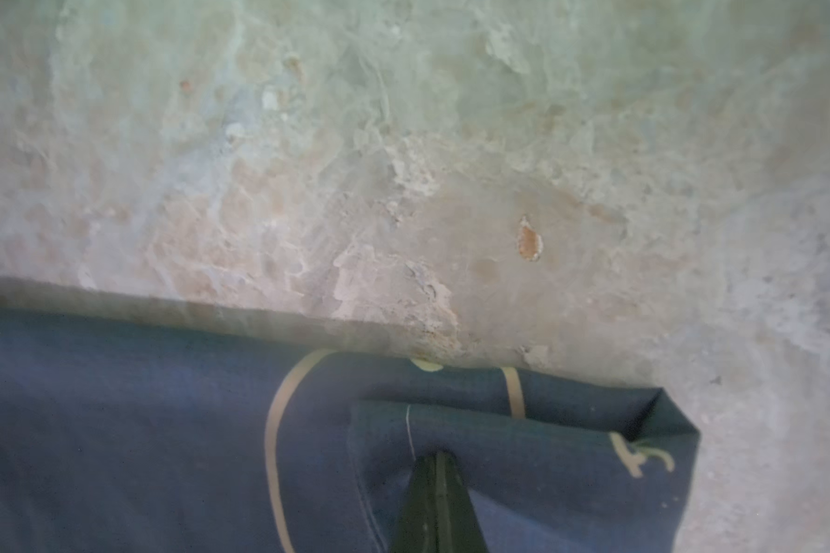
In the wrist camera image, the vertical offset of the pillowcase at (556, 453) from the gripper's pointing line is 0.5 inches up.
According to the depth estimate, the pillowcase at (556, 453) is 3.3 inches from the camera.
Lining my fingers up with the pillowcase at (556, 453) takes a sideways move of 1.2 inches right.
